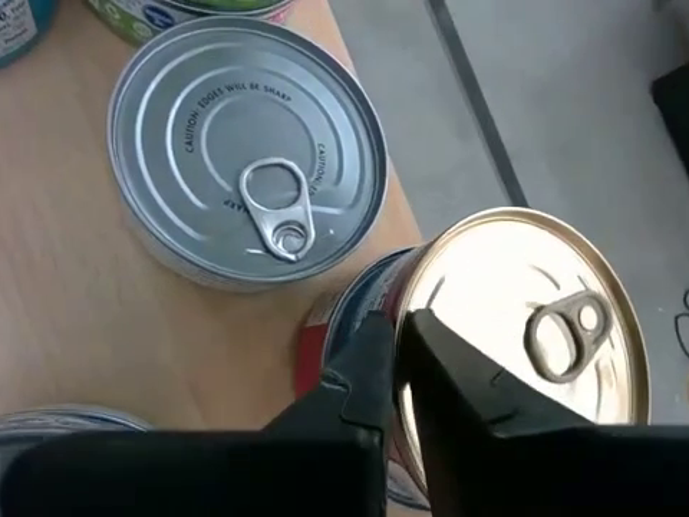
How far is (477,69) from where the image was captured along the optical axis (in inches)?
59.42

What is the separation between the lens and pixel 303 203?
13.8cm

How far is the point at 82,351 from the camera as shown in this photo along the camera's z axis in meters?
0.139

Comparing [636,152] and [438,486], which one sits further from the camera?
[636,152]

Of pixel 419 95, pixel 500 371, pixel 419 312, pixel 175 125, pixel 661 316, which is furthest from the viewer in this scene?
pixel 661 316

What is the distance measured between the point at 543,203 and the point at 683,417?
0.937m

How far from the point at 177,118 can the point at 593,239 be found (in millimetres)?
1712

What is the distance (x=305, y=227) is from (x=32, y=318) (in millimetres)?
81

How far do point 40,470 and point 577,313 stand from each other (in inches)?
4.55

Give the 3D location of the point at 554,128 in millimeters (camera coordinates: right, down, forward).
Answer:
(738, -456, 1601)

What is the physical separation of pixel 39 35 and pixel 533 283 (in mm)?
165

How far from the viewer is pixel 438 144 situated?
4.552 ft

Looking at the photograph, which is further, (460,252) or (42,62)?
(42,62)

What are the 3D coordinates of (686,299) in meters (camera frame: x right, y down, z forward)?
(1.309, 0.157, 1.719)

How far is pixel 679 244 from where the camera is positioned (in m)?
1.762

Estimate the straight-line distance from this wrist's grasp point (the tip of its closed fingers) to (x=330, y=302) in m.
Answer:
0.048

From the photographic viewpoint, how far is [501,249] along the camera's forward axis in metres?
0.115

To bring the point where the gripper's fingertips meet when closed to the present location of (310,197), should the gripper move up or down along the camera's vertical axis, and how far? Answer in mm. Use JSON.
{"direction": "up", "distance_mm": 36}

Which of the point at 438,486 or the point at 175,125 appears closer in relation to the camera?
the point at 438,486

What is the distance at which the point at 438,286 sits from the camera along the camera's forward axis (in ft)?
0.352

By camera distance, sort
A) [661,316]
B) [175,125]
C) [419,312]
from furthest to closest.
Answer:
[661,316], [175,125], [419,312]

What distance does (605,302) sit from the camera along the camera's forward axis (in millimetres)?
119

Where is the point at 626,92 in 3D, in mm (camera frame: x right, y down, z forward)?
(1125, -661, 1799)

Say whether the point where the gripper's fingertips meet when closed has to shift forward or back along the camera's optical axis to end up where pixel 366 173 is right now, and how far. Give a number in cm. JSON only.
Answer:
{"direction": "forward", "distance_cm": 4.0}

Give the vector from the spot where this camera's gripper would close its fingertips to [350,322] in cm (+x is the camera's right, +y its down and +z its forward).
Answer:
(-1.3, 0.0, 2.2)

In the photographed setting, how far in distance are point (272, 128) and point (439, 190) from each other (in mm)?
1265

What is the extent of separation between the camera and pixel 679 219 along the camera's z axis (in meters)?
1.789
